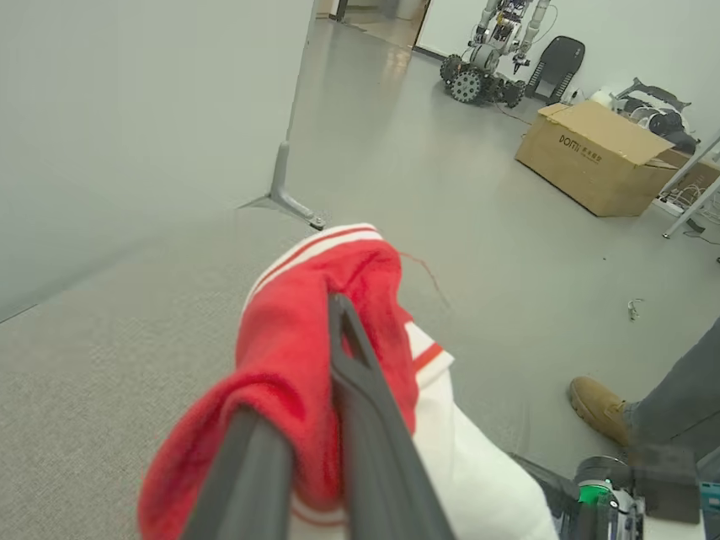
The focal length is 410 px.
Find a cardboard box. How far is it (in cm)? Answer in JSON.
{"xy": [595, 154], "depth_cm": 186.3}
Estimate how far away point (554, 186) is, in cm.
209.8
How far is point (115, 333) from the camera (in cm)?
41.7
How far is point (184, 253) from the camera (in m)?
0.541
